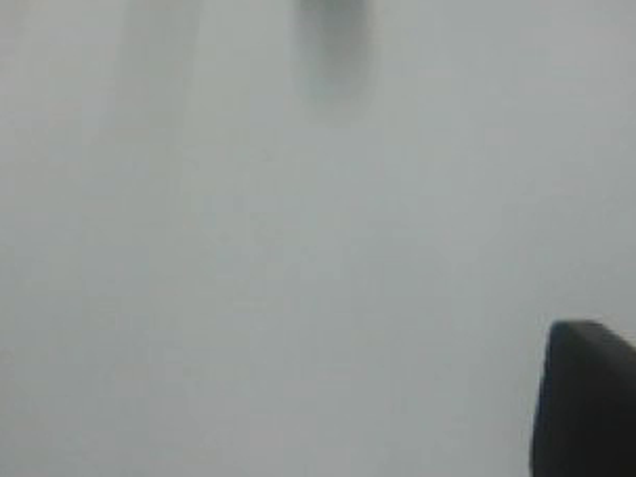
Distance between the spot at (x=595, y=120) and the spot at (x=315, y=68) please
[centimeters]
11.7 cm
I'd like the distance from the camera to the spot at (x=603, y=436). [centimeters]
10.7 cm
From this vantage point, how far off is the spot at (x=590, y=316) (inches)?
15.2 in
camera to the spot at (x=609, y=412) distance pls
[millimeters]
105 mm
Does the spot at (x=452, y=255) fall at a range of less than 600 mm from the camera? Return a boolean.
true
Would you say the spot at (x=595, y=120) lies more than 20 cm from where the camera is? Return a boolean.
true
